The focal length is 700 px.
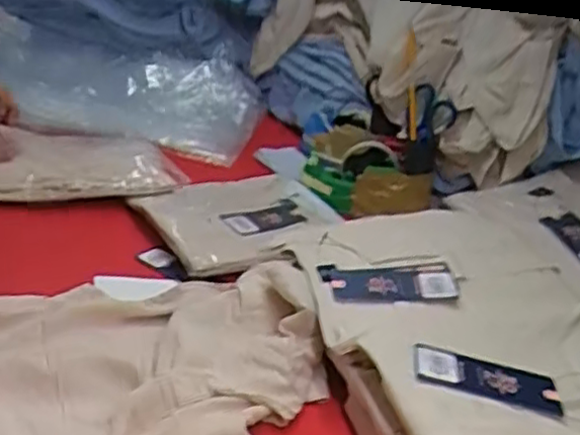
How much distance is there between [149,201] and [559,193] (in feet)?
1.80

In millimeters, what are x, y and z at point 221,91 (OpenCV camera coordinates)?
(-132, -242, 1344)

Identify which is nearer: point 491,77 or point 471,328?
point 471,328

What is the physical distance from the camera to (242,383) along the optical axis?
61.8cm

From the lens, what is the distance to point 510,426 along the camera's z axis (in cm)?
53.2

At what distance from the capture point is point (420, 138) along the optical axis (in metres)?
1.01

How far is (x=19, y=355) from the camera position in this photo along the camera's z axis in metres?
0.62

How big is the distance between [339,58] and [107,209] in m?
0.57

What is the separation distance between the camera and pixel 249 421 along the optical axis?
22.93 inches

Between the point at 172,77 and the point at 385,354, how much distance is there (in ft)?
2.70

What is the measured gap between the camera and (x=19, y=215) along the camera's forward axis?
87.8 centimetres

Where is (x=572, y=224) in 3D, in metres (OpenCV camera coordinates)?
(0.346, 0.008, 0.867)

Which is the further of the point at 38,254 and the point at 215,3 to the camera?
the point at 215,3

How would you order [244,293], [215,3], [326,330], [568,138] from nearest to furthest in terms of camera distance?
[326,330] → [244,293] → [568,138] → [215,3]

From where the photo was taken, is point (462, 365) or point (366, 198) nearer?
point (462, 365)

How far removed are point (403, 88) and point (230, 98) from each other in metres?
0.42

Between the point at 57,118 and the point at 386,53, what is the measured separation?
61.8 cm

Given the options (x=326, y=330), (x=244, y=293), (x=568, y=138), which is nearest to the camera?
(x=326, y=330)

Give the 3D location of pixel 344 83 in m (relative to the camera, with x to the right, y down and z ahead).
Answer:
(0.098, -0.242, 1.265)

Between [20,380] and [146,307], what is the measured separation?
15.1 cm

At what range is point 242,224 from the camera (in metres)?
0.94

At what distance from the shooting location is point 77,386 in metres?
0.61

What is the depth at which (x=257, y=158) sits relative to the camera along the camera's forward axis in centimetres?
120.0
